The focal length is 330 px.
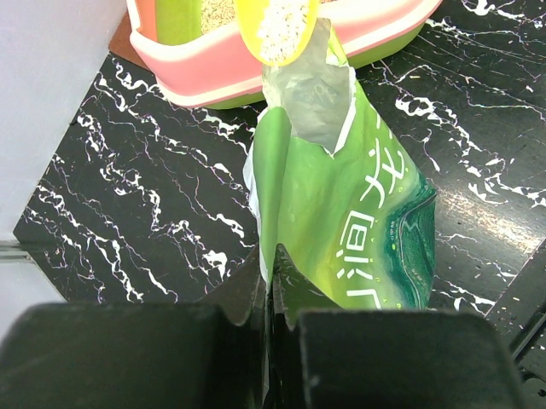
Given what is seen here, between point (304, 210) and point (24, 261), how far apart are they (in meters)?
0.697

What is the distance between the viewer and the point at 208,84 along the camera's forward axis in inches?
15.14

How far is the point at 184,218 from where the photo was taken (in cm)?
49.2

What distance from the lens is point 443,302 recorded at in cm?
35.0

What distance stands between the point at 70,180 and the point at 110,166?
0.100m

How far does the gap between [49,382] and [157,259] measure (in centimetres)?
50.3

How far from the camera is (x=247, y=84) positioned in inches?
14.84

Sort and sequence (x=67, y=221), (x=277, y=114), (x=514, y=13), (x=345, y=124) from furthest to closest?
(x=67, y=221), (x=514, y=13), (x=345, y=124), (x=277, y=114)

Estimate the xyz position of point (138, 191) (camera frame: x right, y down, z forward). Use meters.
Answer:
(-0.218, -0.026, 0.533)

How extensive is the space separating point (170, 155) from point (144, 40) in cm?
19.6

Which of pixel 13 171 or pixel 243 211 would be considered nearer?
pixel 243 211

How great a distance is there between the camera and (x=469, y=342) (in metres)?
0.031

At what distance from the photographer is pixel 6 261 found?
2.065ft

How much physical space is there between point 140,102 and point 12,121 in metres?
0.213

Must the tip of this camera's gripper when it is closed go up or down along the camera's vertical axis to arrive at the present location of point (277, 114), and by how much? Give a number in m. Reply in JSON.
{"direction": "up", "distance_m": 0.055}

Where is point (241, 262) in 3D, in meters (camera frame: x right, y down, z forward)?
(-0.045, 0.073, 0.448)

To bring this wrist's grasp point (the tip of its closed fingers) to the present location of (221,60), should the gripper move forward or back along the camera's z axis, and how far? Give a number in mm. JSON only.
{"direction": "forward", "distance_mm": 201}

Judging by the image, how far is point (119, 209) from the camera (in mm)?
545

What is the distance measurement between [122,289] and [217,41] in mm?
398

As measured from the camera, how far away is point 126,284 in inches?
20.48

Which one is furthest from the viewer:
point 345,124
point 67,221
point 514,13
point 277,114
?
point 67,221

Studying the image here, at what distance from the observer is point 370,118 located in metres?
0.201

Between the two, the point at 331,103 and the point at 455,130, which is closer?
the point at 331,103

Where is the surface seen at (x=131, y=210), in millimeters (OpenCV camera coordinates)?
(-230, 4, 534)

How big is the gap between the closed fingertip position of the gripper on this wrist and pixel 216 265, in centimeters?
32.8

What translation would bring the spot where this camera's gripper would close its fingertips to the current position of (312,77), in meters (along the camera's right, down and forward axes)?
(0.024, -0.094, 0.039)

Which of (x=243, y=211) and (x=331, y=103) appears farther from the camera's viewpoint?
(x=243, y=211)
